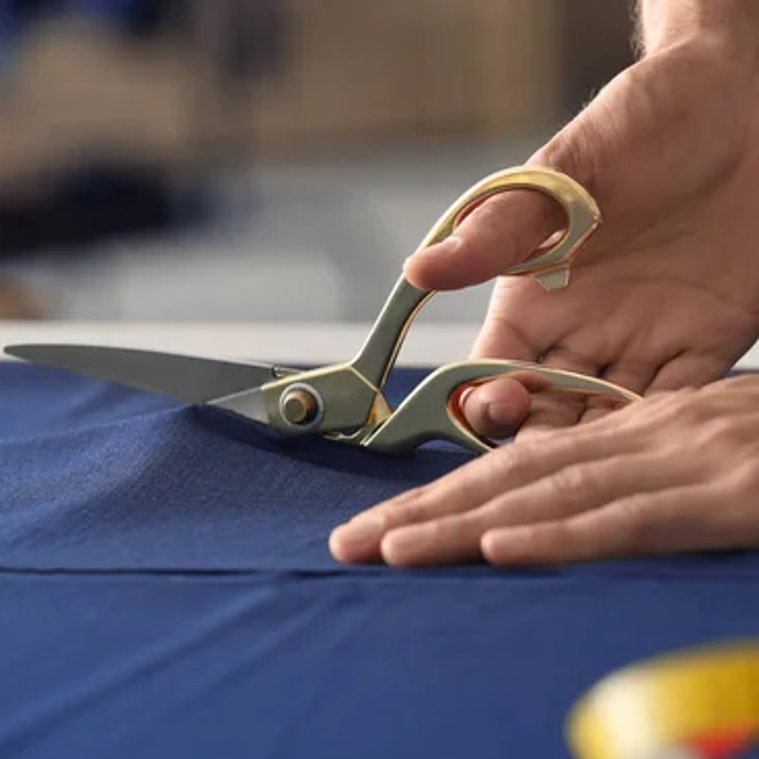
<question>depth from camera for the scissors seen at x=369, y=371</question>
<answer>0.904 metres.</answer>
